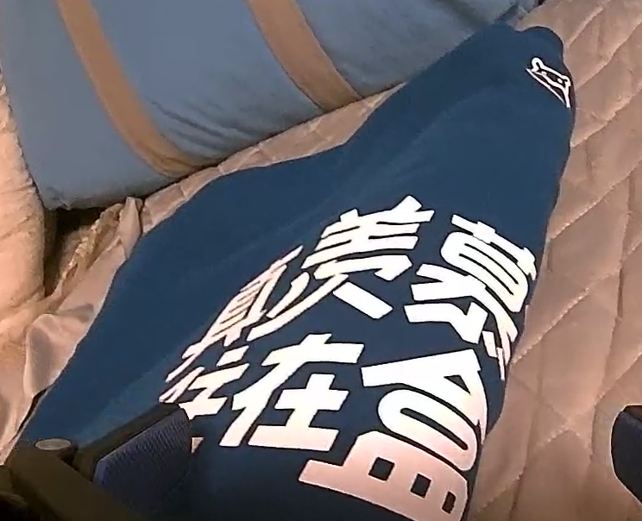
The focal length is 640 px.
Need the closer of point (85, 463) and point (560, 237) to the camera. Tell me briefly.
The nearer one is point (85, 463).

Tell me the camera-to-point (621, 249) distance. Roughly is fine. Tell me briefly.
Roughly 24 cm.

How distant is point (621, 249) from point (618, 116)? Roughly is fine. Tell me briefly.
Roughly 10 cm.

